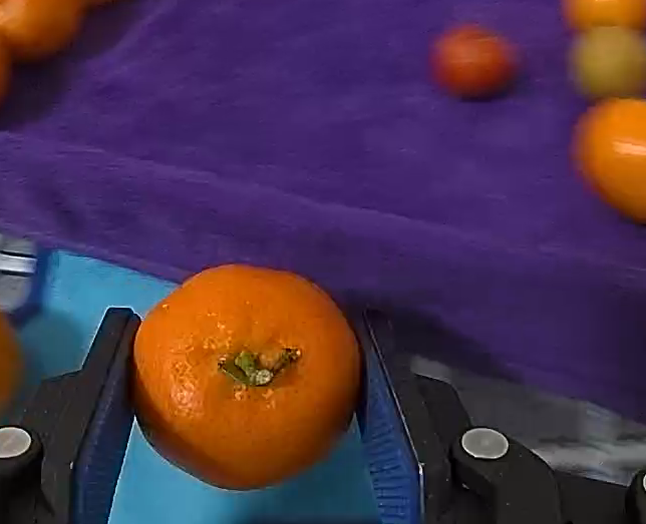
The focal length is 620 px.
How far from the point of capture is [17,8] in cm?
18.3

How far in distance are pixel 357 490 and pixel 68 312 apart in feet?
0.289

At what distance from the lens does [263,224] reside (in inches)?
5.10

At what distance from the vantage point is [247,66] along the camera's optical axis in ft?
0.655

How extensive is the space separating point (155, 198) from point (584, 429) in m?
0.115

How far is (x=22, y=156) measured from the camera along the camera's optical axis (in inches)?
5.45

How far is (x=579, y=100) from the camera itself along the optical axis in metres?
0.186

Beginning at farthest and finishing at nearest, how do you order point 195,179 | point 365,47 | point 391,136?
1. point 365,47
2. point 391,136
3. point 195,179

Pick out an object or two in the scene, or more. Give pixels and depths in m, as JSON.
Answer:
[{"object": "large mandarin", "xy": [247, 375], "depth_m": 0.095}, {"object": "red fruit", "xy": [475, 59], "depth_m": 0.177}, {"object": "purple towel", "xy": [285, 129], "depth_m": 0.184}]

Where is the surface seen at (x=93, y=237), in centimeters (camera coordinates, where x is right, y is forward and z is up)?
(-5.9, 15.3, 0.5)

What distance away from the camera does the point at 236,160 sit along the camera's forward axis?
0.177m

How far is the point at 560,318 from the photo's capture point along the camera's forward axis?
0.405ft

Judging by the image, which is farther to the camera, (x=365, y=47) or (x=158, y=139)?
(x=365, y=47)

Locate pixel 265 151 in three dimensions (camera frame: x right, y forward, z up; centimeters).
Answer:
(-1.7, 17.9, 3.2)

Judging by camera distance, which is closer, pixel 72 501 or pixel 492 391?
pixel 72 501

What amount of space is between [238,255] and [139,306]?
0.037m

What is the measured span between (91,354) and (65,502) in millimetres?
33

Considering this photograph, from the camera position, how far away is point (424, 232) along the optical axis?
12.3 centimetres
